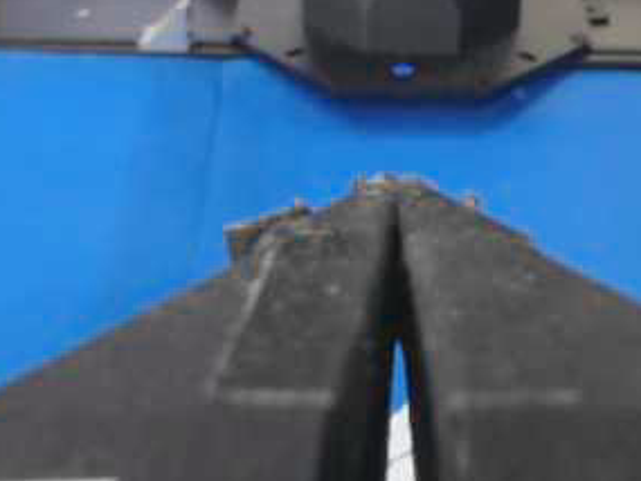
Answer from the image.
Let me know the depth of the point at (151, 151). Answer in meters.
About 0.726 m
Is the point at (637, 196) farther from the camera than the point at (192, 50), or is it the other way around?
The point at (192, 50)
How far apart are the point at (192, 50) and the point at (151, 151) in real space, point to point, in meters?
About 0.107 m
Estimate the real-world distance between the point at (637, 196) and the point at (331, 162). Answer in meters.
About 0.147 m
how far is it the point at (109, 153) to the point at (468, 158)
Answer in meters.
About 0.177 m
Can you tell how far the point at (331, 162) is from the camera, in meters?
About 0.710 m
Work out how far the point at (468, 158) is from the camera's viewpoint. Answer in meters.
About 0.708 m
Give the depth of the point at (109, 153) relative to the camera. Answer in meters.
About 0.725 m
